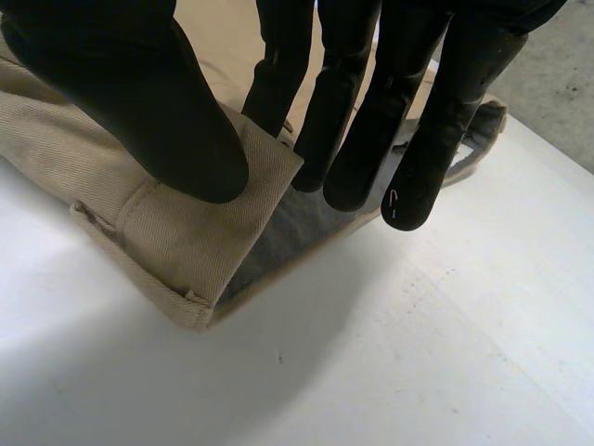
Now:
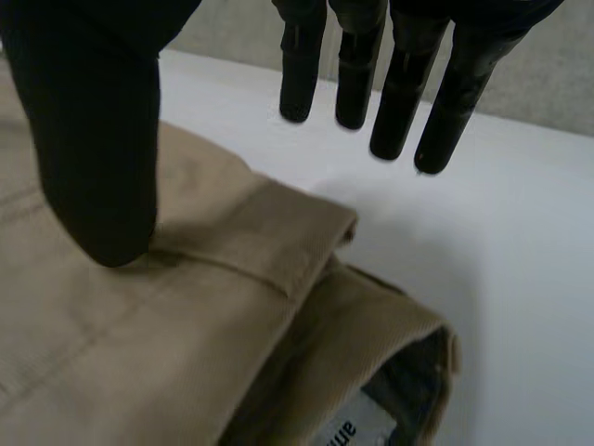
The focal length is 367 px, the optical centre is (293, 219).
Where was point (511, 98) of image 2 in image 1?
[573, 136]
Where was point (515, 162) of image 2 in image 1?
[556, 180]
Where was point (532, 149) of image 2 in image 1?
[571, 178]
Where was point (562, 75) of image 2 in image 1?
out of view
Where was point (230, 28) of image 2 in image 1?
out of view
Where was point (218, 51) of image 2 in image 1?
out of view
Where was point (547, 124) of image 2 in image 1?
[588, 168]
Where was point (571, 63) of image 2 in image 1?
out of view
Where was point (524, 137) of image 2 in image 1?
[568, 169]
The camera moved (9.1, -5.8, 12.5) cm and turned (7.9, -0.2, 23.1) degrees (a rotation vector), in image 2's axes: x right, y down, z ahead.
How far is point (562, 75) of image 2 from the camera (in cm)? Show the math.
Same point in image 1: out of view, so can't triangulate
Depth by eye: about 42.9 cm
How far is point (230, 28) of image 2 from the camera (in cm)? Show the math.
Same point in image 1: out of view, so can't triangulate
Depth by eye: about 62.9 cm
